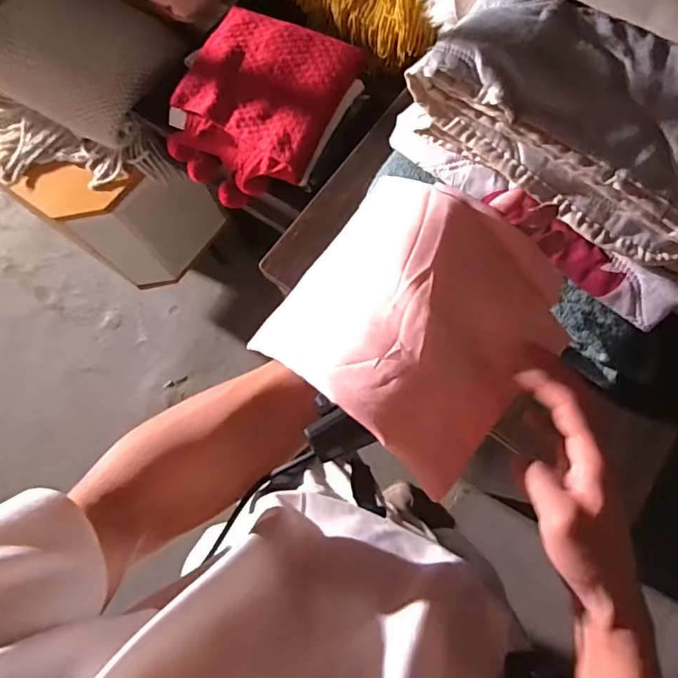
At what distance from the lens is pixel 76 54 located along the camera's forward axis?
1.11m

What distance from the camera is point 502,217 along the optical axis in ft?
1.41

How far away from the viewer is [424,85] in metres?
0.49

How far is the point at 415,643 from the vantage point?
320mm

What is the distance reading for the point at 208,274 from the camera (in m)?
1.69

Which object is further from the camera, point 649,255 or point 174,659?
point 649,255

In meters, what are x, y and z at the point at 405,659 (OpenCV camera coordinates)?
(0.038, 0.173, 0.308)

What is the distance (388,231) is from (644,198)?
25.7cm

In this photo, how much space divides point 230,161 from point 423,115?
394 mm

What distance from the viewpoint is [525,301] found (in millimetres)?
428

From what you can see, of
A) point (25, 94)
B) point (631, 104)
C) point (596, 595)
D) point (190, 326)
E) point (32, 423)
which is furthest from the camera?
point (190, 326)

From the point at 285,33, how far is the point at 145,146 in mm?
426

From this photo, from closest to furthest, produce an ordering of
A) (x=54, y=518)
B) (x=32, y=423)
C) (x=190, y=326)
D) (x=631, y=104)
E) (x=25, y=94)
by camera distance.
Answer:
(x=54, y=518) < (x=631, y=104) < (x=25, y=94) < (x=32, y=423) < (x=190, y=326)

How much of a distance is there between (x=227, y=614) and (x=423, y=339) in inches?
8.09

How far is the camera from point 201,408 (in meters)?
0.39

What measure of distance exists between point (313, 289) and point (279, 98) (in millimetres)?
463

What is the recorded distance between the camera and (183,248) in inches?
52.99

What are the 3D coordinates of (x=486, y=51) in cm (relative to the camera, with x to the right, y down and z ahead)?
(15.1, -29.5, 47.5)

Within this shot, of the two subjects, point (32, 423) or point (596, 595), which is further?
point (32, 423)

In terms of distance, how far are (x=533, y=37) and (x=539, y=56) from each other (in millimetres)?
23

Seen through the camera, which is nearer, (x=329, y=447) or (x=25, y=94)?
(x=329, y=447)

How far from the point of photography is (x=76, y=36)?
1086mm

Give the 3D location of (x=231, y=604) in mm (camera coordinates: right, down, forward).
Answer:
(-53, 131, 283)
